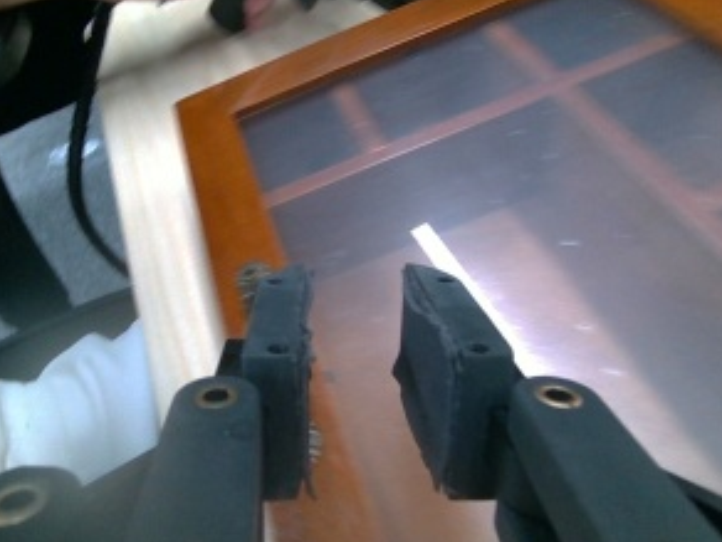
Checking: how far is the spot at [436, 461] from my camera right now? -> Looks like 8.7 centimeters.
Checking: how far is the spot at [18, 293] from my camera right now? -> Looks like 43.9 centimeters.
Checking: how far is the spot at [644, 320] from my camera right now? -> Looks like 18.9 centimeters.
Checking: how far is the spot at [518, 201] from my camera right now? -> Looks like 22.6 centimeters.
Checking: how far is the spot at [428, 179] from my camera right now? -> Looks like 24.0 centimeters.
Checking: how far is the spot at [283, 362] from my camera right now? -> Looks like 7.5 centimeters.
